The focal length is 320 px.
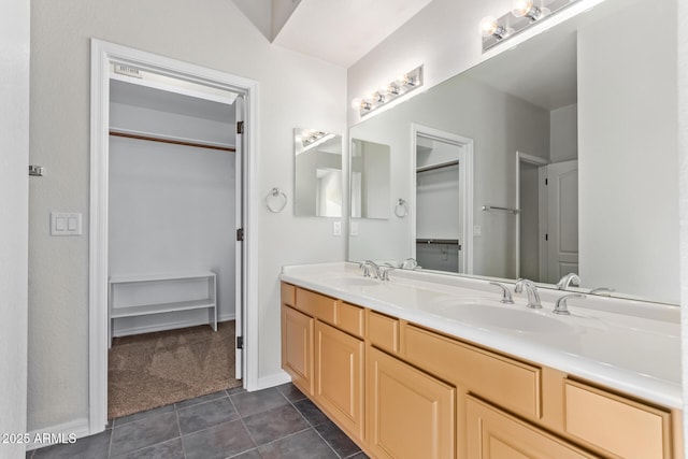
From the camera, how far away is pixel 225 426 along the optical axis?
1788 mm

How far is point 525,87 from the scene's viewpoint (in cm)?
146

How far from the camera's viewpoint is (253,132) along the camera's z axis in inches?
86.3

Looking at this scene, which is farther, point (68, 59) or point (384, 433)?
point (68, 59)

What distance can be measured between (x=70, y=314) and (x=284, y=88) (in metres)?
1.89

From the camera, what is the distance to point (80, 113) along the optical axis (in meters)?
1.70

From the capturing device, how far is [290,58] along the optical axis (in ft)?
7.72

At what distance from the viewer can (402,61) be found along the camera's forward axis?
82.6 inches

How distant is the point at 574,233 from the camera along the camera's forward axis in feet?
4.14

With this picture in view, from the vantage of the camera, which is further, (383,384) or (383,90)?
(383,90)

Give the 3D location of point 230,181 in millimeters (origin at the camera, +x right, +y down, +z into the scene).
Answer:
(-1393, -594, 3949)

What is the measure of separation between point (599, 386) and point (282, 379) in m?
2.01

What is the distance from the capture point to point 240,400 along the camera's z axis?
2.06 metres

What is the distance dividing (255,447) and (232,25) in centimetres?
251

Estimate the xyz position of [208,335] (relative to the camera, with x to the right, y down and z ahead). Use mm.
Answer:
(-1422, 1113, 3361)

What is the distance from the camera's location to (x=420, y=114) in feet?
6.46

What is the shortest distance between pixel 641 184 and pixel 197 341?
3459 millimetres

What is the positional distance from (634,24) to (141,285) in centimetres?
413

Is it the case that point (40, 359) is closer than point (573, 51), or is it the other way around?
point (573, 51)

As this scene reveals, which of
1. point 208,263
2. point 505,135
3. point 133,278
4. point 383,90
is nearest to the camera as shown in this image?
point 505,135

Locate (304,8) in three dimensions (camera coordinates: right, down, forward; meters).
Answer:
(-0.23, -1.32, 1.91)

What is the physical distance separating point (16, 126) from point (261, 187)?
1.51m

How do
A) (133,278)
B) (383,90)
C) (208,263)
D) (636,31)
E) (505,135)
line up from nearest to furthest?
(636,31) < (505,135) < (383,90) < (133,278) < (208,263)
